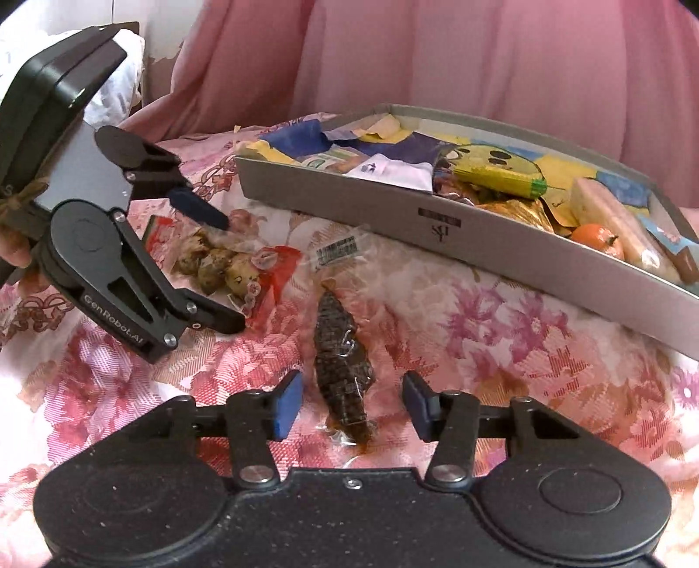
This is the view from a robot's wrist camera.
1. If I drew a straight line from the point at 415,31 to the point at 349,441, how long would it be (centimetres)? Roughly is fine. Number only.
63
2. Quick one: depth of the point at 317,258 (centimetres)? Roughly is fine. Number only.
21
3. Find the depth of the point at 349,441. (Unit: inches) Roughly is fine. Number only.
6
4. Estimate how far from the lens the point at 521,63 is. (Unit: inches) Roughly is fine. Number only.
14
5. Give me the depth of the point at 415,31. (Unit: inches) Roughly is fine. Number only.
17
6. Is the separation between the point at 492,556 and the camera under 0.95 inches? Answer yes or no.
no
